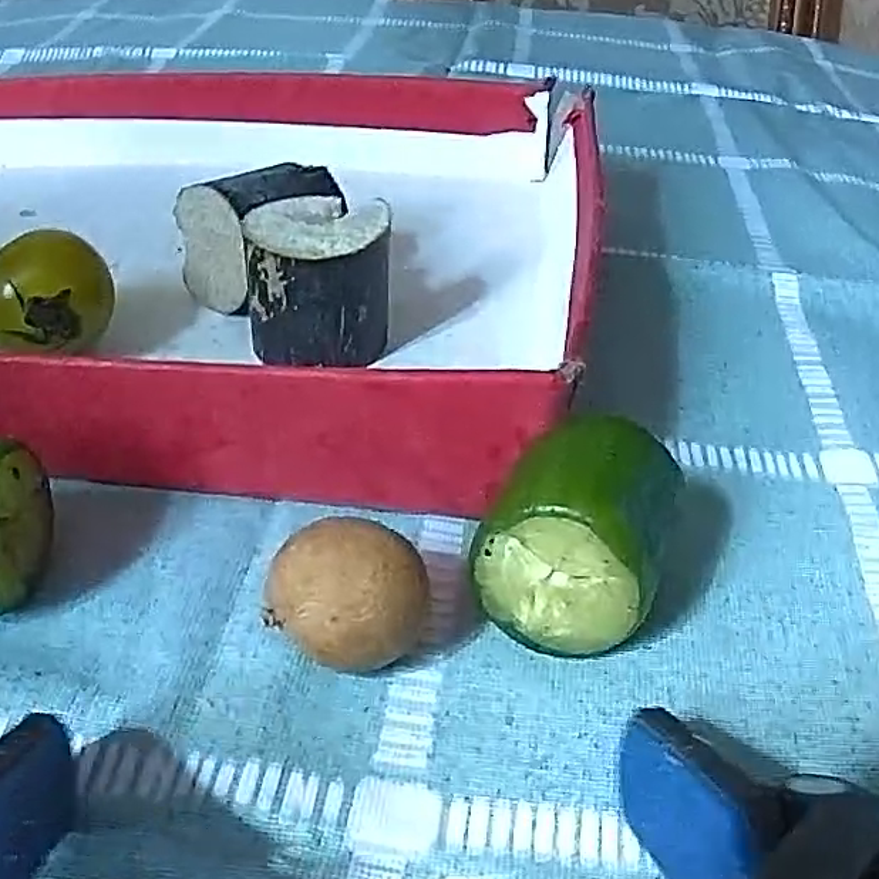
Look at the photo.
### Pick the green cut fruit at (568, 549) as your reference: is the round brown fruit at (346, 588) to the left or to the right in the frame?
Left

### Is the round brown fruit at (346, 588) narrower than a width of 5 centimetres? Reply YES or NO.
YES

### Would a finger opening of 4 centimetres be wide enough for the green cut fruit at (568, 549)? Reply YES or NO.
YES

